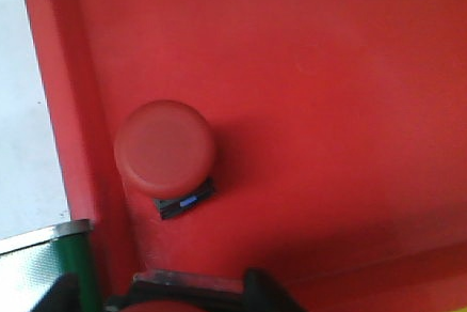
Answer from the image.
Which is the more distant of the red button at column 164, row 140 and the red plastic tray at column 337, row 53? It would be the red plastic tray.
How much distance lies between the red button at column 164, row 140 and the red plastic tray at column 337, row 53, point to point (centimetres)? 13.4 centimetres or so.
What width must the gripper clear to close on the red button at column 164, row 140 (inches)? It's about 1.5 inches across.
